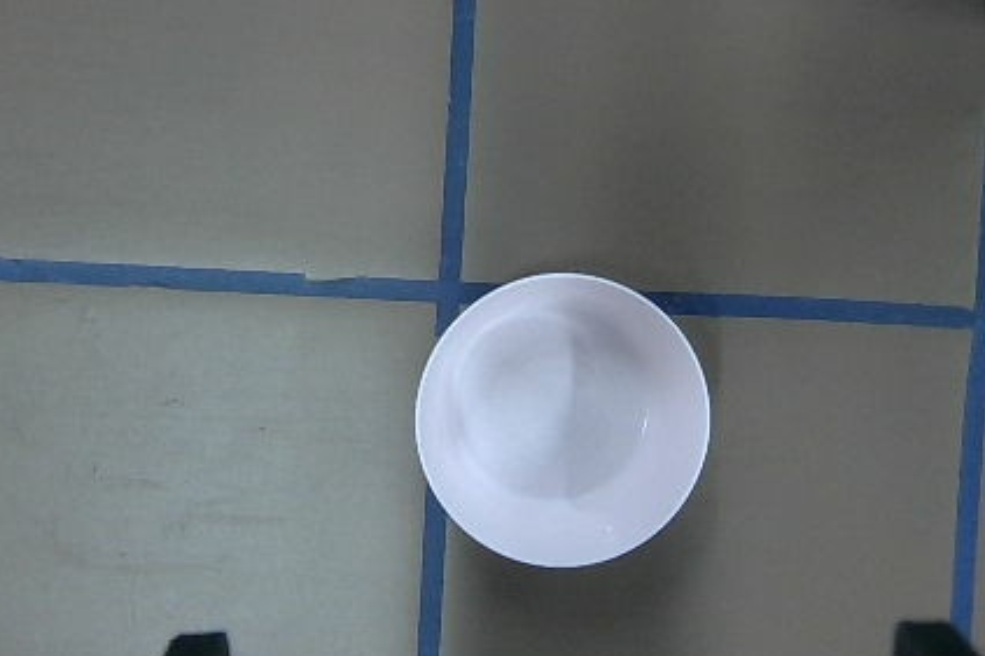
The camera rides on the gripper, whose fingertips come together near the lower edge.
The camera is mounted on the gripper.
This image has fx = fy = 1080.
**Does the hand's line of travel pass the pale pink bowl @ column 563, row 421 at a distance of 3 centimeters or less? (yes/no)**
no

